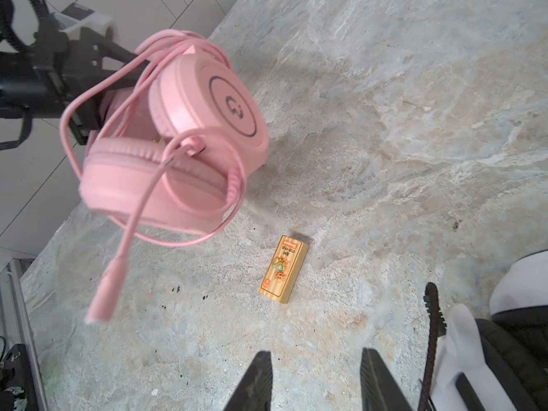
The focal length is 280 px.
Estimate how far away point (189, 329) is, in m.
0.316
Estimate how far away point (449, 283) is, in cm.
22.8
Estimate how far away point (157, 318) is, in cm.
34.1
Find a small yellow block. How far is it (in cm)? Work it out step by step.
Location: (280, 277)
Edge pixels: (270, 263), (297, 275)
Apparent span = sqrt((297 - 270)^2 + (275 - 263)^2) = 30 px
Physical span: about 3.1 cm
Depth = focal length * physical span / apparent span = 280 * 3.1 / 30 = 28.9 cm
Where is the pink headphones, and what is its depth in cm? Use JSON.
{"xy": [174, 186], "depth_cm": 18.6}
